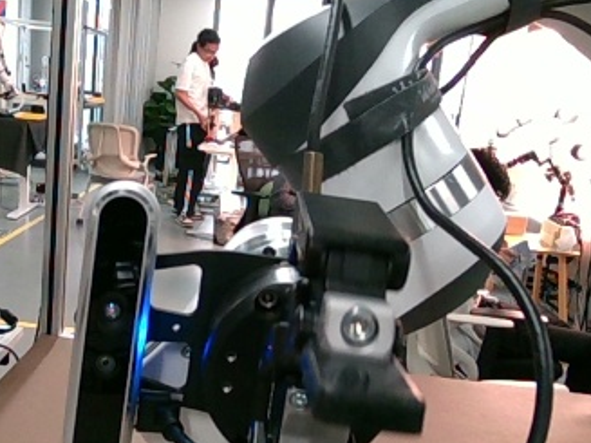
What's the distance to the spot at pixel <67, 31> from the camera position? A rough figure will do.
127cm

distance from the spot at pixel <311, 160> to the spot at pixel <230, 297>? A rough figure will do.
12cm

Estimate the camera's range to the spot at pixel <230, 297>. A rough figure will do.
29cm

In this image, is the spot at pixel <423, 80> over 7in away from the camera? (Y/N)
Y

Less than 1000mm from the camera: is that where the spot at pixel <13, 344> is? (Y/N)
N

